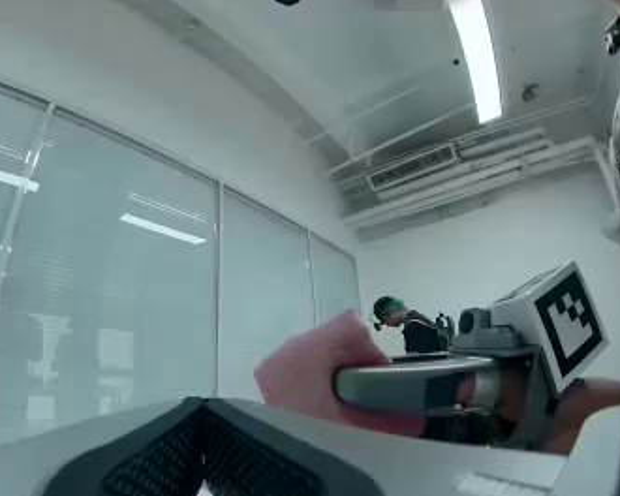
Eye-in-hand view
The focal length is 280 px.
### Is it the surface at (325, 177) or the cloth near (316, 357) that's closer to the camera? Return JSON.
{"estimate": "cloth near (316, 357)"}

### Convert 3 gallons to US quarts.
3 gallons is equal to 12 US quarts.

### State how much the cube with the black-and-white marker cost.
Can't tell from a photo.

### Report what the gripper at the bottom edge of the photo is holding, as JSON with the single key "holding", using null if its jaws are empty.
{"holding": null}

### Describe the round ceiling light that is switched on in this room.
The lit ceiling light is not round; it is a long, straight, white strip.

